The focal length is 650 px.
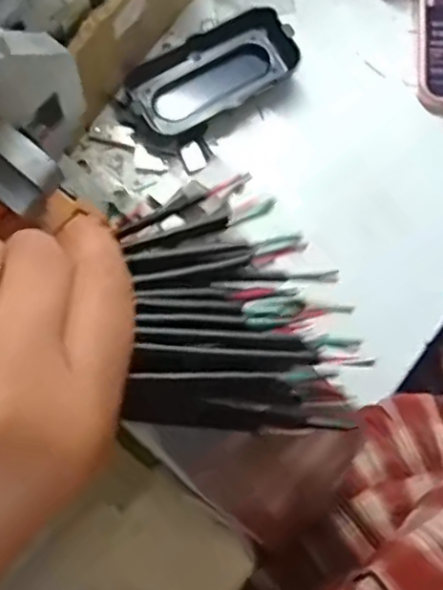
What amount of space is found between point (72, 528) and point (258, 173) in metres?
0.244

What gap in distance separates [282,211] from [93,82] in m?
0.144

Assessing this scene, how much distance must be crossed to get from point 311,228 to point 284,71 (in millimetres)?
103

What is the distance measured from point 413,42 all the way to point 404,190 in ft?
0.335

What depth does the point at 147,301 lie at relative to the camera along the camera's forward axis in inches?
7.68

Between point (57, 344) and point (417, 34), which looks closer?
point (57, 344)

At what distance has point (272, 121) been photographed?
42.0 centimetres

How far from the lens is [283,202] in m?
0.415

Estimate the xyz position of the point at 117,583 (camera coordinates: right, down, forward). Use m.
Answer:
(-0.039, 0.105, 0.253)

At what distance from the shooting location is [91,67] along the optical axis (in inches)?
15.09

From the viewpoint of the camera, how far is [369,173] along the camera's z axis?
1.383 ft

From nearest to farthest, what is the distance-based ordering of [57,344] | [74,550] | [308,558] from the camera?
[57,344] → [74,550] → [308,558]

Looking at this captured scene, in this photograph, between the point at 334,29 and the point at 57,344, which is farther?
the point at 334,29

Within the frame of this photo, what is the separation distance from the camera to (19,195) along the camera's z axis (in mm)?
234

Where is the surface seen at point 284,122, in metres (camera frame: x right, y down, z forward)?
(0.041, -0.114, 0.420)

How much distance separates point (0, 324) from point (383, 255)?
0.308m

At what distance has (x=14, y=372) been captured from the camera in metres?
0.151

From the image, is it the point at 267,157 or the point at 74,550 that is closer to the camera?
the point at 74,550

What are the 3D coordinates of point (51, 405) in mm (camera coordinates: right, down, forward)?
(-39, 25, 152)

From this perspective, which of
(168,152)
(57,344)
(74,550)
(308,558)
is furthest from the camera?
(168,152)

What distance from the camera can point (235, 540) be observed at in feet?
0.862

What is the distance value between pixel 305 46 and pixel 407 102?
0.251ft

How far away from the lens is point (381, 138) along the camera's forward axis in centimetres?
42.6
